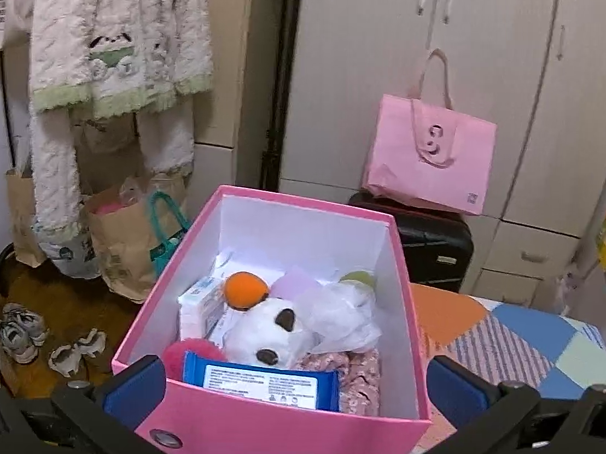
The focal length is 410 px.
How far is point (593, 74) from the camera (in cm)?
86.0
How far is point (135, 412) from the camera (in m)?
0.112
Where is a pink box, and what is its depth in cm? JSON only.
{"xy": [264, 233], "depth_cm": 49.3}
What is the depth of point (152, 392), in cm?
12.5
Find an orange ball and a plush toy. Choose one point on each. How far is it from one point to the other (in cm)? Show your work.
Orange ball: at (246, 290), depth ≈ 43.3 cm
Plush toy: at (270, 337), depth ≈ 34.0 cm
Difference in the image plane ≈ 4.5 cm
Depth difference = 43.3 − 34.0 = 9.3 cm
Total distance = √(difference in the image plane² + depth difference²) = √(4.5² + 9.3²) = 10.3 cm
